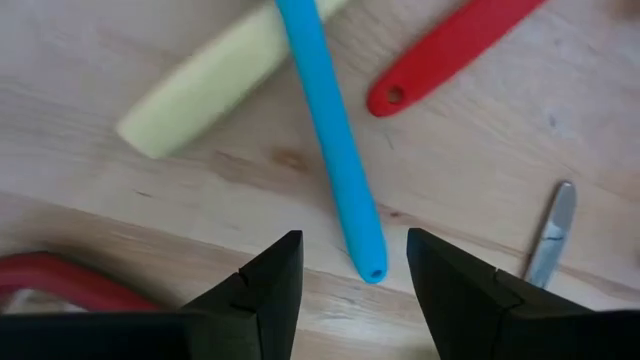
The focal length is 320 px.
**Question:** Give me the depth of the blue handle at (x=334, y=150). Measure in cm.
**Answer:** 11.7 cm

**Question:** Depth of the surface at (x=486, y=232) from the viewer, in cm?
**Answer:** 16.5 cm

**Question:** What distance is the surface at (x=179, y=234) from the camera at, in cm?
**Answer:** 14.6 cm

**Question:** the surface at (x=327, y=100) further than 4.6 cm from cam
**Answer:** yep

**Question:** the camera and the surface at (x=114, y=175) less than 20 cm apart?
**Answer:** yep

